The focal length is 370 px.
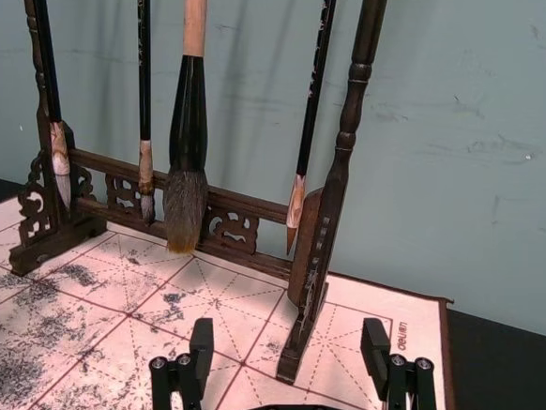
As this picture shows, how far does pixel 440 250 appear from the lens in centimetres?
35.8

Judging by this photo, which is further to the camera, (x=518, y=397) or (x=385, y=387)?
(x=518, y=397)

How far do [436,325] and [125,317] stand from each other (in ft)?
0.877

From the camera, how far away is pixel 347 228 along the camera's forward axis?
0.381 m

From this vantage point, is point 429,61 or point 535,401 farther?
point 429,61

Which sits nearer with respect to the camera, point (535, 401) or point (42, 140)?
point (535, 401)

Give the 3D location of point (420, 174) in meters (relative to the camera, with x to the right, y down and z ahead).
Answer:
(0.136, -0.028, 0.341)

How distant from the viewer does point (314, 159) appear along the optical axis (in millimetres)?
365

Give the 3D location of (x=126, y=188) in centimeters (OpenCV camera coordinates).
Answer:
(-13.0, -1.5, 32.6)

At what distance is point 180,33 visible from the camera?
0.361m

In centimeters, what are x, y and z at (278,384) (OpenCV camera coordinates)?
(0.4, 12.6, 25.6)

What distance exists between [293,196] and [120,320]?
0.567 feet

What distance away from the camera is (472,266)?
0.354m

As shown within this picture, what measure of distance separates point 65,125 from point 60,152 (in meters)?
0.024

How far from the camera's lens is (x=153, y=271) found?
1.163 ft

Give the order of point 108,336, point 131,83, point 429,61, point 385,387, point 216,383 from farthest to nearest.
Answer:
point 131,83
point 429,61
point 108,336
point 216,383
point 385,387

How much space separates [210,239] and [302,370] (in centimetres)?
12.2

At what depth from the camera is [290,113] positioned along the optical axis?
0.355 metres

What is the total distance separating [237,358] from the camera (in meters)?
0.271

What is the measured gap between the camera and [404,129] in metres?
0.333

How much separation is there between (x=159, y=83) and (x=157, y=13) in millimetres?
65

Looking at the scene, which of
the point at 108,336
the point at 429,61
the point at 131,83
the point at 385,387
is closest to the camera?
the point at 385,387

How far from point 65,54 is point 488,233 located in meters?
0.480
